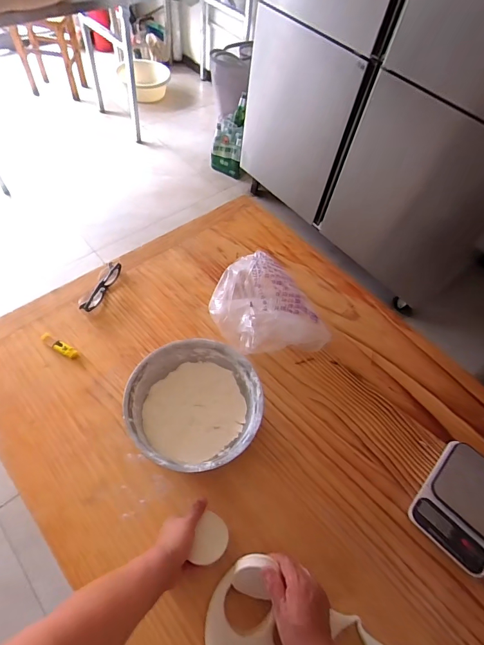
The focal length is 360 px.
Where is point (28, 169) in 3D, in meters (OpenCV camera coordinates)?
(-1.283, -0.919, 2.172)

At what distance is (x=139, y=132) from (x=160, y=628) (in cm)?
261.3

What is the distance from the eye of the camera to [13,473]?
0.618 metres

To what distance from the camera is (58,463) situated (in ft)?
2.084

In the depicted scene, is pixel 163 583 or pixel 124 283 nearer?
pixel 163 583

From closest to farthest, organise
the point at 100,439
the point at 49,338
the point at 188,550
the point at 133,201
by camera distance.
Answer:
the point at 188,550 → the point at 100,439 → the point at 49,338 → the point at 133,201

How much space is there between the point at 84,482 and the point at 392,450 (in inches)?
22.40

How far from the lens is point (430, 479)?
2.128ft

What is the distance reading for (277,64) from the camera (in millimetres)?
1536

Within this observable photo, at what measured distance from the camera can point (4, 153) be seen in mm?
2106

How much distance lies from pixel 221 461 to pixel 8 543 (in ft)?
3.495

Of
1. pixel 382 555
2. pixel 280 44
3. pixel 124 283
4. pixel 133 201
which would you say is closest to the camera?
pixel 382 555

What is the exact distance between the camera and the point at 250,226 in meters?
1.025

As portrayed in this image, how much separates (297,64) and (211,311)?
124.3 centimetres

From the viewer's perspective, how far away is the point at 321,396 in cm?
76.1

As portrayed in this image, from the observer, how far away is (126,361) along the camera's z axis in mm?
759

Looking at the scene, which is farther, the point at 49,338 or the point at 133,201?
the point at 133,201

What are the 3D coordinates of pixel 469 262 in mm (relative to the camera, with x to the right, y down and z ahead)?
(983, -257, 1561)

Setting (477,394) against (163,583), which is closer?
(163,583)

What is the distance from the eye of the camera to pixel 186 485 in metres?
0.627

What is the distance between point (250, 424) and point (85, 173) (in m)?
2.228

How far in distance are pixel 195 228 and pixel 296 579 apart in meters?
0.826

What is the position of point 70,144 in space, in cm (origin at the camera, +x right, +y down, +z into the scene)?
(-111.4, -115.5, 234.6)
